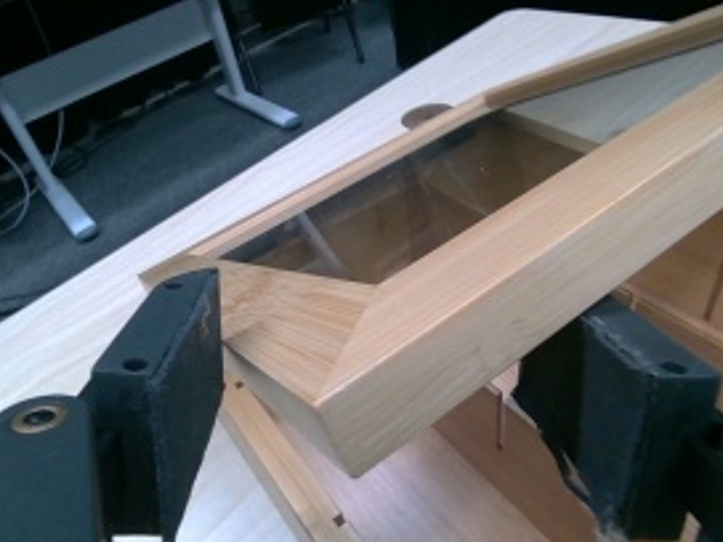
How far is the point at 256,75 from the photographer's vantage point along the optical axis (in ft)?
7.644

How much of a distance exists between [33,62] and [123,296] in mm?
1672

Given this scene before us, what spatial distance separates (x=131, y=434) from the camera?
6.7cm

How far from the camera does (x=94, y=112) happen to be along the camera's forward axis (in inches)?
82.67

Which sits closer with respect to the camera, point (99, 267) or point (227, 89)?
point (99, 267)

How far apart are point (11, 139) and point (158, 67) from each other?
640mm

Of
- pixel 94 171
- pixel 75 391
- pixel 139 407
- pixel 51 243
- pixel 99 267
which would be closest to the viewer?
pixel 139 407

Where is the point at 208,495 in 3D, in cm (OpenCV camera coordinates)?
(-7.4, 10.9, 27.1)

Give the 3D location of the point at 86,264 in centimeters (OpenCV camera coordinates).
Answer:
(-75.0, -1.8, 151.5)

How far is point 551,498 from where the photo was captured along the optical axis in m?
0.229

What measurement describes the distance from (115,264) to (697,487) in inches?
16.64

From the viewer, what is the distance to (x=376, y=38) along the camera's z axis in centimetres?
240.9

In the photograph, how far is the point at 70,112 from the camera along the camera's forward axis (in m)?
2.015

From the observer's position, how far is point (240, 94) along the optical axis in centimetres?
204.9

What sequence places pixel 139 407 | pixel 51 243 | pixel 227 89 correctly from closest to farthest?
pixel 139 407
pixel 51 243
pixel 227 89

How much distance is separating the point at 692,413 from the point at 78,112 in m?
2.331

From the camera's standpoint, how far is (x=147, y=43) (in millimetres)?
1873

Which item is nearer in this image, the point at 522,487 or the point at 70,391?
the point at 522,487

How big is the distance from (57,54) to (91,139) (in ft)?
1.412

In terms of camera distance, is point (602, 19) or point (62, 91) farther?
point (62, 91)

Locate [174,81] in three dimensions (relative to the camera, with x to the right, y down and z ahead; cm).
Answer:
(-76.5, -77.4, 230.7)

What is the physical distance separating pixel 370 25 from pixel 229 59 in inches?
32.07

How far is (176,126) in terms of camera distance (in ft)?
6.807
